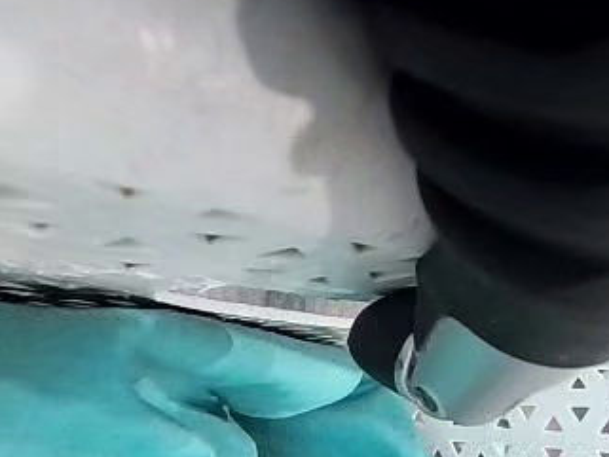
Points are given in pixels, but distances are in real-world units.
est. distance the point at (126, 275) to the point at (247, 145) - 1.9 in
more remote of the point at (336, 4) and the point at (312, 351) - The point at (312, 351)
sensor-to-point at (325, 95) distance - 2.5 in
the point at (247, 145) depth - 2.5 in
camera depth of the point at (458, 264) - 3.0 in
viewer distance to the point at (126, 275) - 4.0 in
